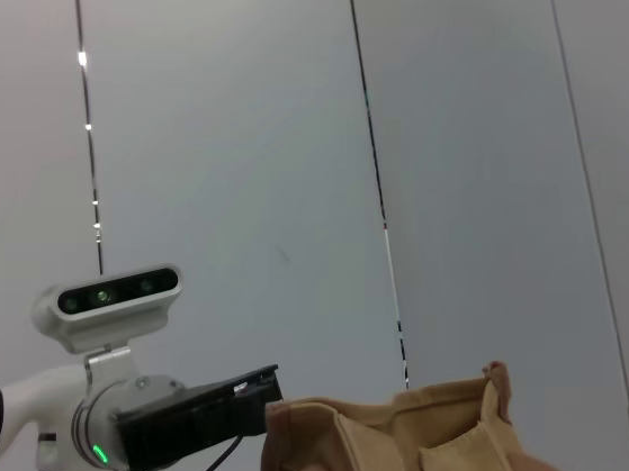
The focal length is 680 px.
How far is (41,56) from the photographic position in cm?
84.3

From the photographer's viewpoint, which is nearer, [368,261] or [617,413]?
[617,413]

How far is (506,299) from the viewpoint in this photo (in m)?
0.804

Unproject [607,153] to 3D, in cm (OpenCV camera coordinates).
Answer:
(29.6, -8.3, 68.5)

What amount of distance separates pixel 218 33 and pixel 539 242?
1.656 ft

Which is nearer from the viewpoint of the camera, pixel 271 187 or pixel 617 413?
pixel 617 413

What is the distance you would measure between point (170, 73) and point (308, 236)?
11.26 inches

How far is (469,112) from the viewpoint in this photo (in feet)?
2.764

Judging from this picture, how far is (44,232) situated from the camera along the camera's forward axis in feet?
2.736

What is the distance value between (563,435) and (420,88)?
1.539 ft

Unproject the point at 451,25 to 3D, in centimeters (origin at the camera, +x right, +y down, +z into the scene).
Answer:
(17.4, -26.7, 85.9)

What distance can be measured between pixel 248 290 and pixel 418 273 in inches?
9.21

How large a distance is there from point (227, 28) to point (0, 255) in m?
0.412

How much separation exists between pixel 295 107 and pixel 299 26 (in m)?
0.120

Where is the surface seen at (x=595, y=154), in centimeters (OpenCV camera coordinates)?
(29.0, -8.3, 69.7)

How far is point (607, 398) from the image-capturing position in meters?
0.697

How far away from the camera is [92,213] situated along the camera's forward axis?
2.802ft

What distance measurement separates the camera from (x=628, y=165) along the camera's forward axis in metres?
0.668

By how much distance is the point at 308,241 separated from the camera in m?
0.958

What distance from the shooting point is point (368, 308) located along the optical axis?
38.63 inches
